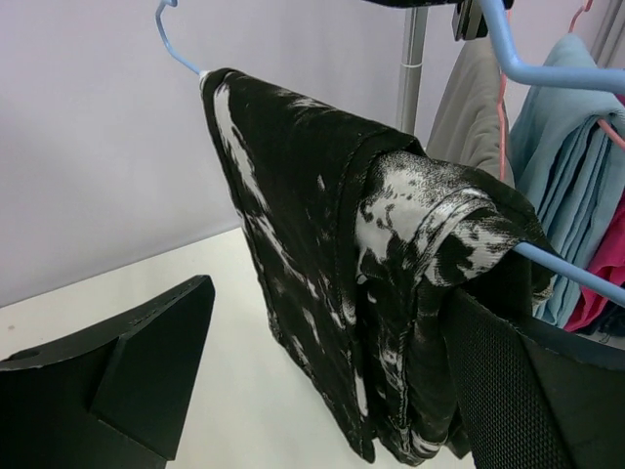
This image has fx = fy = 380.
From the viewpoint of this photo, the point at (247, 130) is 7.5 in away.
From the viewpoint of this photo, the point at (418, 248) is 4.5 in away.
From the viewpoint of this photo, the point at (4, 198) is 19.2 in away.
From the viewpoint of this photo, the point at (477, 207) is 4.2 in away.
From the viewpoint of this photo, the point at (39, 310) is 21.9 in away.
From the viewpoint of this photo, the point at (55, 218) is 20.8 in away.
